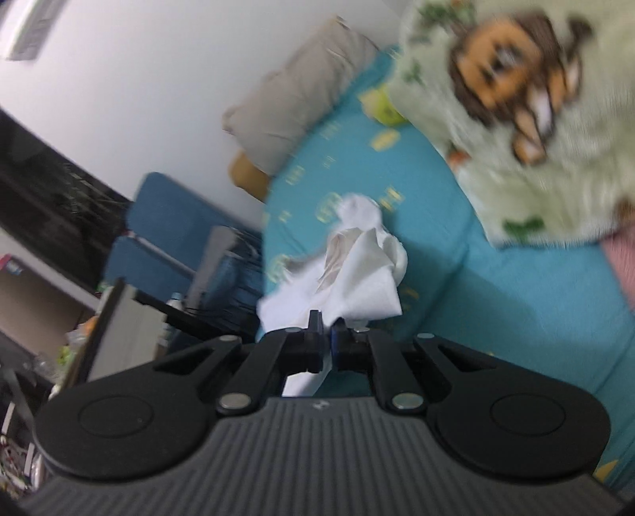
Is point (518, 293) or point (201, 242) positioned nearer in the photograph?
point (518, 293)

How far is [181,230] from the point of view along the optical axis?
1359 millimetres

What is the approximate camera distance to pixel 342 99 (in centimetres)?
98.7

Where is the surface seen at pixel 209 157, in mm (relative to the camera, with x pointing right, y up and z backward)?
(-528, 416, -1267)

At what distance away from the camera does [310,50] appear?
3.190 ft

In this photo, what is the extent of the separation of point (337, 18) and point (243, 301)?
4.140 ft

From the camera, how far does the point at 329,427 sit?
50 millimetres

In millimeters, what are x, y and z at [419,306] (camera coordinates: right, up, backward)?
(113, -70, -328)

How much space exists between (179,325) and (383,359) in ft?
3.127

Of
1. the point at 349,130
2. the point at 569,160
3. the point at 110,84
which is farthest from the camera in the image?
the point at 110,84

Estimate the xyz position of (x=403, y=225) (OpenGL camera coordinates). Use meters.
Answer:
(0.122, 0.032, -0.437)

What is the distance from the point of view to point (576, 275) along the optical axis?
0.648 ft

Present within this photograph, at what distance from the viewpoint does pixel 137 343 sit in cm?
67.6

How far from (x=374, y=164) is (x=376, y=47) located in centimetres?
66.3

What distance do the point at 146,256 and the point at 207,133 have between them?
0.737m

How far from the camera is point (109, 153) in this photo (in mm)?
1142

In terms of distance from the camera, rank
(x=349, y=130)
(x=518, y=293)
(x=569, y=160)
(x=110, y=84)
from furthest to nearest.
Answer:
(x=110, y=84)
(x=349, y=130)
(x=518, y=293)
(x=569, y=160)

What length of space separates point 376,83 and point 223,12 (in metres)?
0.775

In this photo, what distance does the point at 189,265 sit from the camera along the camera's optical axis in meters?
1.439

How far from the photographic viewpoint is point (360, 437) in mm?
46

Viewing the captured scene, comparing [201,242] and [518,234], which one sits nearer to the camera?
[518,234]

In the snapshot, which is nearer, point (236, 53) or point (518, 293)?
point (518, 293)

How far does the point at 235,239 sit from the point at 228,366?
113.8cm
